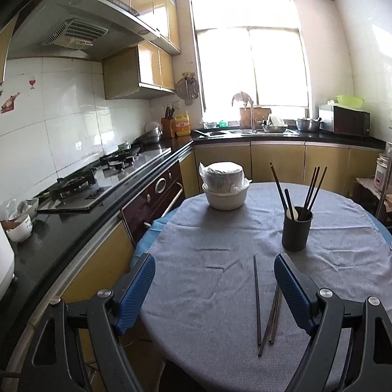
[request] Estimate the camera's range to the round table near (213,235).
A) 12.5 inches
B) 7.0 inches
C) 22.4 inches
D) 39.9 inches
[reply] C) 22.4 inches
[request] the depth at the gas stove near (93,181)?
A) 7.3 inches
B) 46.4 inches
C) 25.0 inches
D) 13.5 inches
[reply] C) 25.0 inches
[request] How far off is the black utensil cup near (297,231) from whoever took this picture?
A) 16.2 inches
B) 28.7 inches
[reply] A) 16.2 inches
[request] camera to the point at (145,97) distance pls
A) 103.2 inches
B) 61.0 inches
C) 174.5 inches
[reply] B) 61.0 inches
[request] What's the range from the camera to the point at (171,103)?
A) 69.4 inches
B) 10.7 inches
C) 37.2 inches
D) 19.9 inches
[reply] A) 69.4 inches
